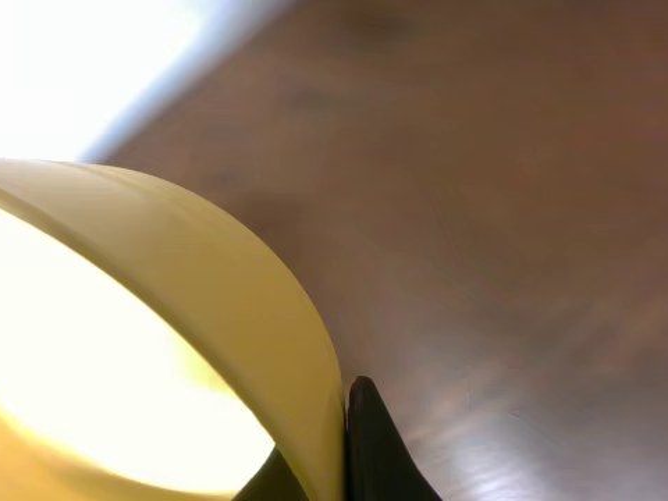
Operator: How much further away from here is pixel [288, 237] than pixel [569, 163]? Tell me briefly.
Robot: 3.2 in, approximately.
